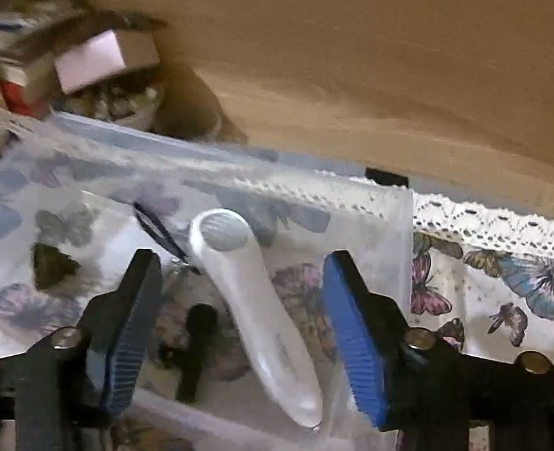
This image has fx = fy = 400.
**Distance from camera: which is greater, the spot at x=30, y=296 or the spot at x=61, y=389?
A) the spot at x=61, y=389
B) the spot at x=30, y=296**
B)

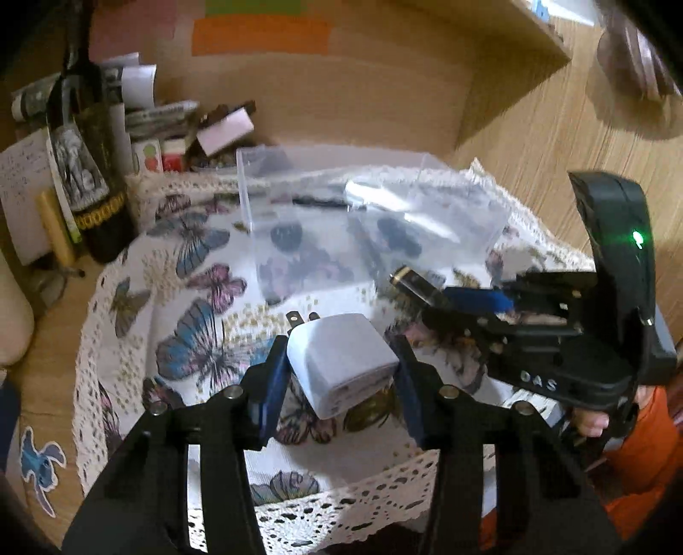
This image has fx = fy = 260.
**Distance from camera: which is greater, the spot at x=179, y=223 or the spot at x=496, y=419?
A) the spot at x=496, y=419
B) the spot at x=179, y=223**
B)

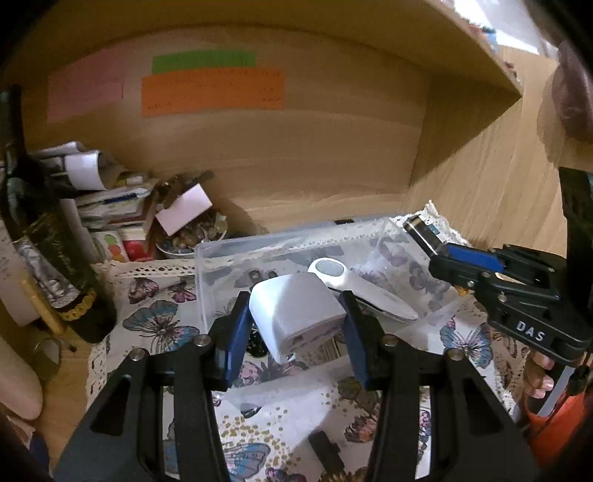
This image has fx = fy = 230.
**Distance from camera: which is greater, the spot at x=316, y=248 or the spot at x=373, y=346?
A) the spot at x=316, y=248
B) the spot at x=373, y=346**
A)

